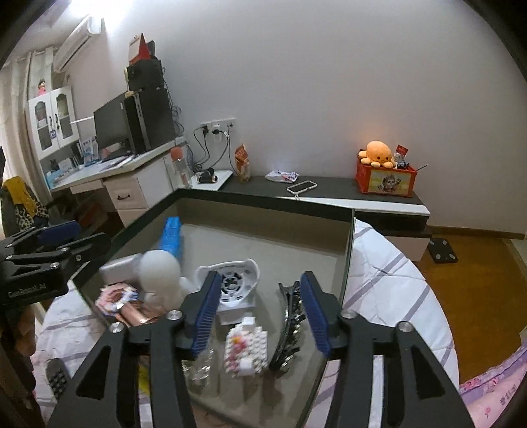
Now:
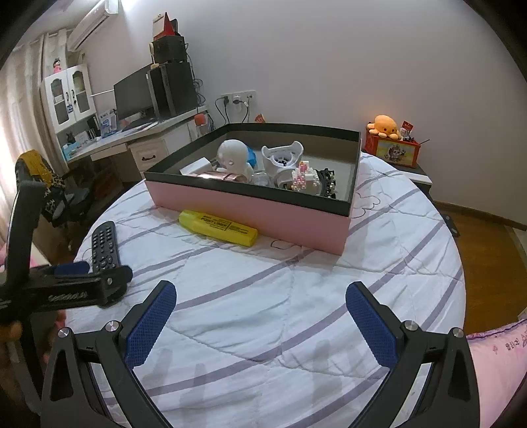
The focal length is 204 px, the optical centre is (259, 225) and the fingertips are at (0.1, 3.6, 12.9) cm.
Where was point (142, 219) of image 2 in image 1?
[81, 332]
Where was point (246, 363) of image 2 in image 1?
out of view
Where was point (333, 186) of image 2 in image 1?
[299, 331]
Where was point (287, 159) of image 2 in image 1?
[238, 278]
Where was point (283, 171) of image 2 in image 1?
[227, 310]
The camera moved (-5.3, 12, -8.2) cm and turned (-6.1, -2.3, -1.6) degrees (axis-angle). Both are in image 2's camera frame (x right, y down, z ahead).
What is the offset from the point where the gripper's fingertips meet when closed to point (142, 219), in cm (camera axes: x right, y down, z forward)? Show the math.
Same point in image 1: (81, 332)
Lens distortion: too large to triangulate
Depth by eye: about 26.3 cm
Right of the camera: about -17.1 cm
Down from the camera: about -0.9 cm
Offset = (right, down, depth) - fingertips = (-17.1, -0.9, 26.3) - (0.1, 3.6, 12.9) = (-17.2, -4.5, 13.4) cm
Is that point where the fingertips would close? no
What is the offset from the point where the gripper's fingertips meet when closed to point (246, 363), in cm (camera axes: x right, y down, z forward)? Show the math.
Same point in image 1: out of view, so can't triangulate
Depth by eye: about 11.6 cm
Right of the camera: about -0.9 cm
Down from the camera: about 9.5 cm
Offset = (right, down, depth) - fingertips = (-0.9, 9.5, 11.6) - (0.1, 3.6, 12.9) = (-1.0, 5.9, -1.3) cm
Is that point where the fingertips would close? no
